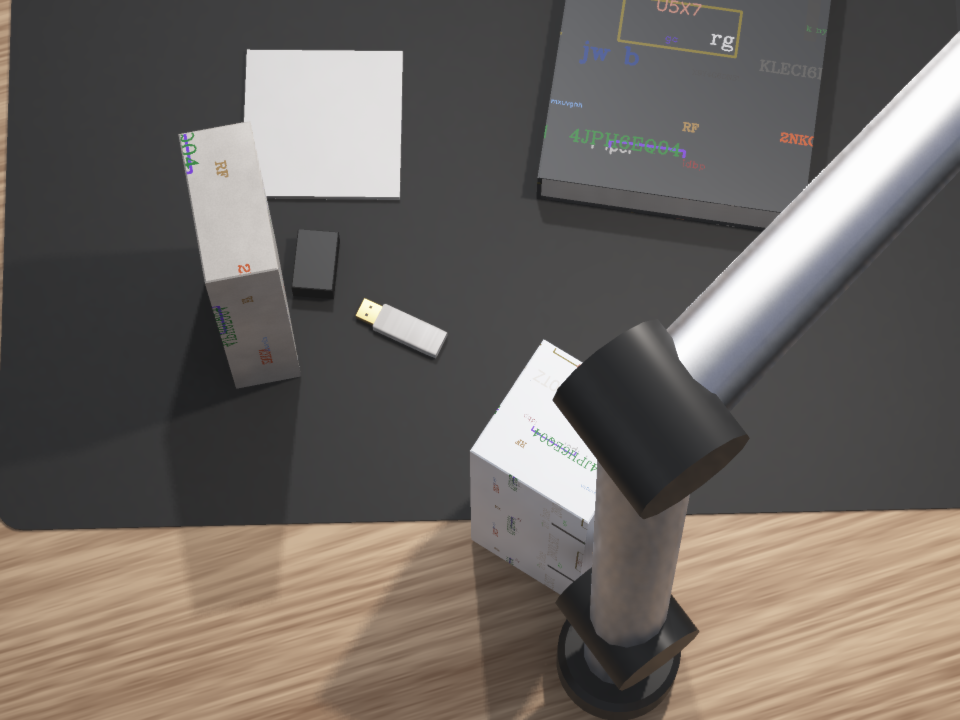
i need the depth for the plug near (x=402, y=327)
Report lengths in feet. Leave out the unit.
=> 5.2
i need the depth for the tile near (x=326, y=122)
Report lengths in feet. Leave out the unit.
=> 5.4
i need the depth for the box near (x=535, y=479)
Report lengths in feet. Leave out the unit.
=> 4.5
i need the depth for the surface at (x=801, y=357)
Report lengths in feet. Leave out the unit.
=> 5.2
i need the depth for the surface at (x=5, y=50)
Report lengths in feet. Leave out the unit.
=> 5.4
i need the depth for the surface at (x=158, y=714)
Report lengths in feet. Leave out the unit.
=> 5.0
